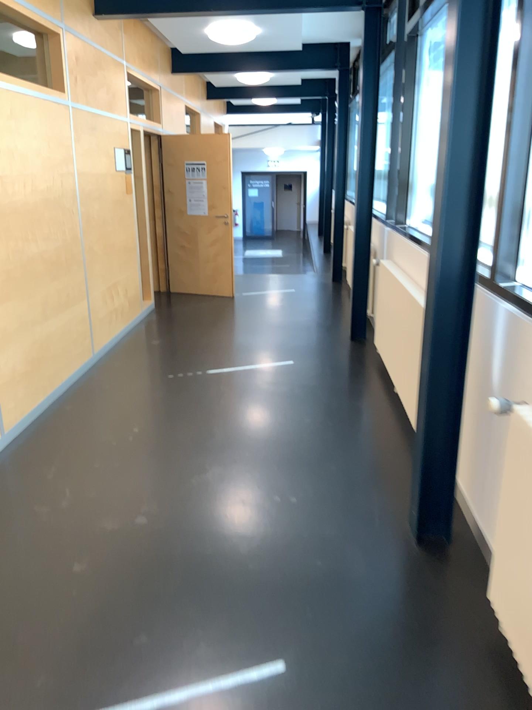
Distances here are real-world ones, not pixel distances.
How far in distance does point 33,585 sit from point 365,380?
2.96 m

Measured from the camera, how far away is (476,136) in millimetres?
2195

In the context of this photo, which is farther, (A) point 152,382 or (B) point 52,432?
(A) point 152,382

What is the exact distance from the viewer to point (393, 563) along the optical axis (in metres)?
2.49

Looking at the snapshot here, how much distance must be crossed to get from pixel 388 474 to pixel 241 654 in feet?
4.76

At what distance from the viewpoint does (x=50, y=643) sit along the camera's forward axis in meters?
2.06

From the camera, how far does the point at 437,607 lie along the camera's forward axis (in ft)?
7.31

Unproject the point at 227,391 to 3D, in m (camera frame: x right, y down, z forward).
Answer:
(-0.28, 0.33, 4.40)

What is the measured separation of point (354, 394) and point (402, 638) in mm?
2409

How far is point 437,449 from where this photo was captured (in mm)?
2523

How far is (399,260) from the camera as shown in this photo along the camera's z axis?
4.41m

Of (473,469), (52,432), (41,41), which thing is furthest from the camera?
(41,41)

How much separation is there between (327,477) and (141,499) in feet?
3.23

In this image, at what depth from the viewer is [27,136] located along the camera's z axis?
376cm

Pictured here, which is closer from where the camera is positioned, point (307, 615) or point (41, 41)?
point (307, 615)

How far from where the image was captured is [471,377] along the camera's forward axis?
2.60 meters

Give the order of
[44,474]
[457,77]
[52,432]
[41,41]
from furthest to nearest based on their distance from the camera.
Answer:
[41,41], [52,432], [44,474], [457,77]

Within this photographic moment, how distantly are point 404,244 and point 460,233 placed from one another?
2.17 m

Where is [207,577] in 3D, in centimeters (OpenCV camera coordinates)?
(-23, 94, 241)

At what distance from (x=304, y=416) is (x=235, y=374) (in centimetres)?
93

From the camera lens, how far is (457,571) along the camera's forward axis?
2430mm

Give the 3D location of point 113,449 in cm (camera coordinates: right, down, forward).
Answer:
(-90, 61, 352)

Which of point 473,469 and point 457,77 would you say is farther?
point 473,469
